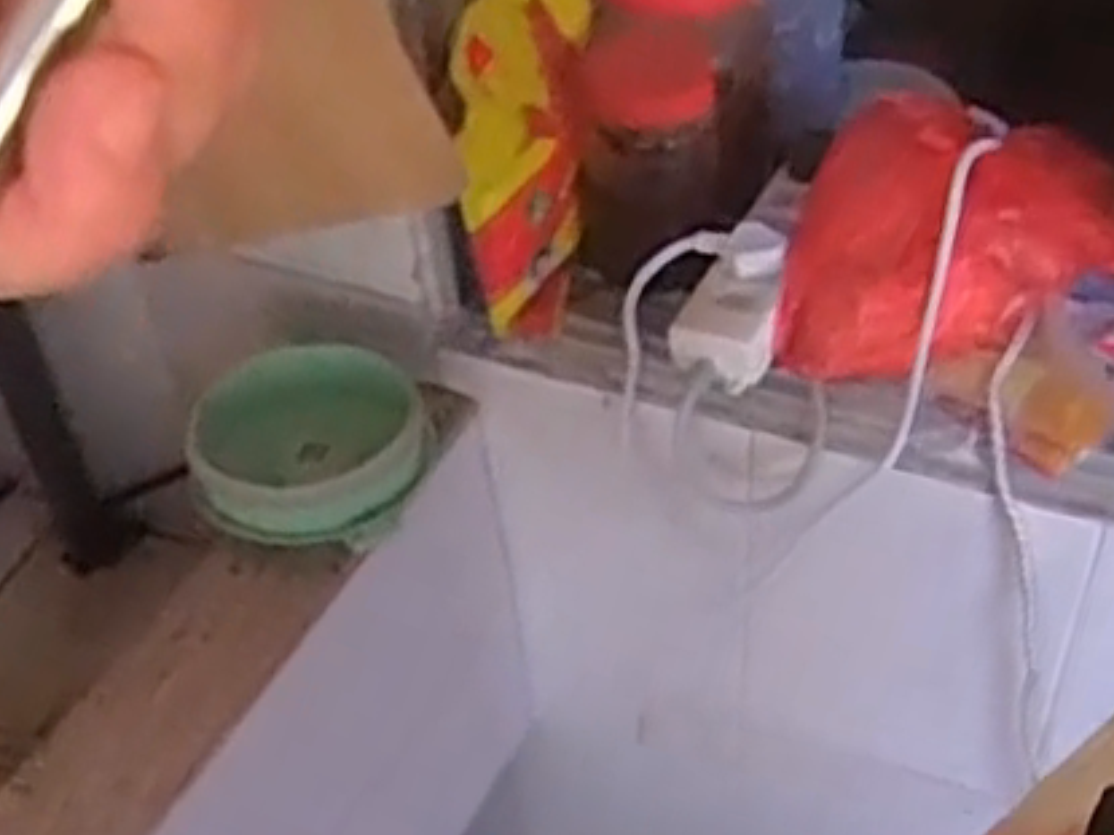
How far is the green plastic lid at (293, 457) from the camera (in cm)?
83.4
